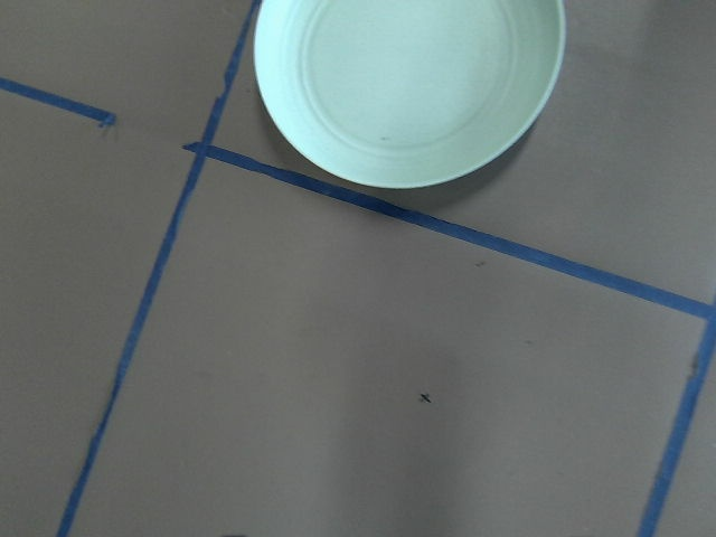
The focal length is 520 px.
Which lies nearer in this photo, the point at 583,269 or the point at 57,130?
the point at 583,269

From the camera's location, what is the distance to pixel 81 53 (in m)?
0.47

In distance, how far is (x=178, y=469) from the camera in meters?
0.41

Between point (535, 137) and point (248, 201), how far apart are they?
22.9 cm

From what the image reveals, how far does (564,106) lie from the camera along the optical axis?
1.259 feet

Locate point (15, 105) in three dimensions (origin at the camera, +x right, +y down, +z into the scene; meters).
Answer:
(-0.316, -0.148, 0.472)

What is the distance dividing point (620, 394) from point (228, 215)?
1.064 ft

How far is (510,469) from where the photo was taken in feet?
1.21

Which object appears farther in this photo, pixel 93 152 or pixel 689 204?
pixel 93 152

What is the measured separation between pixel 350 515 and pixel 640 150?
1.119ft

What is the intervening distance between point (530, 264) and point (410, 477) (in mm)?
180

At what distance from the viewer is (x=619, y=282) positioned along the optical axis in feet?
1.20

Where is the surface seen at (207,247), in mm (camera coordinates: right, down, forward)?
(-125, -16, 426)

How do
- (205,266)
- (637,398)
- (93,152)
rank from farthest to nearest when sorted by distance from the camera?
(93,152), (205,266), (637,398)

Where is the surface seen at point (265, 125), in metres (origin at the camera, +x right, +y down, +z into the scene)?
(-0.077, -0.116, 0.426)

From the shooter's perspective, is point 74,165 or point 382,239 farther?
point 74,165

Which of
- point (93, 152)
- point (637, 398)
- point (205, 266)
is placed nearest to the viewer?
point (637, 398)

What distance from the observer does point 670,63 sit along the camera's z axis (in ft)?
1.23

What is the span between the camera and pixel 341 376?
1.301 ft

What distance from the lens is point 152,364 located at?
1.397 feet

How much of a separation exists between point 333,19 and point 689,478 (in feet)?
1.40

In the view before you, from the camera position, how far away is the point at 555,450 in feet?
1.20

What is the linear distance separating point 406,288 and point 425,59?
0.18 m
